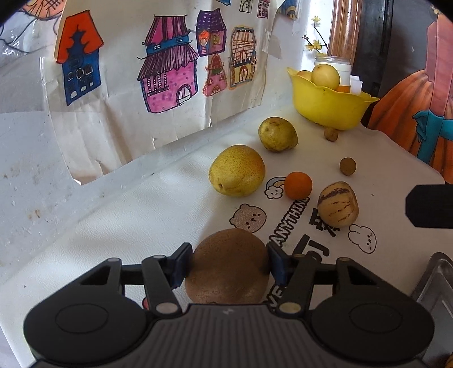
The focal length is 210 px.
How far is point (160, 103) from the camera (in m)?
0.206
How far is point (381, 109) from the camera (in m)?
0.570
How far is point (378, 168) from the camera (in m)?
0.316
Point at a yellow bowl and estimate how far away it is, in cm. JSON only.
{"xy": [329, 107], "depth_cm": 35.4}
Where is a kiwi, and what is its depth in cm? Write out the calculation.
Pixel: (230, 262)
Edge pixels: (190, 265), (269, 267)
Span in the image = sqrt((269 - 190)^2 + (267 - 265)^2) = 79 px
Real span ≈ 4.8 cm
Distance = focal length * real span / span in the image = 210 * 4.8 / 79 = 12.8 cm
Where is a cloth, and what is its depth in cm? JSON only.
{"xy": [175, 207], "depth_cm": 21.4}
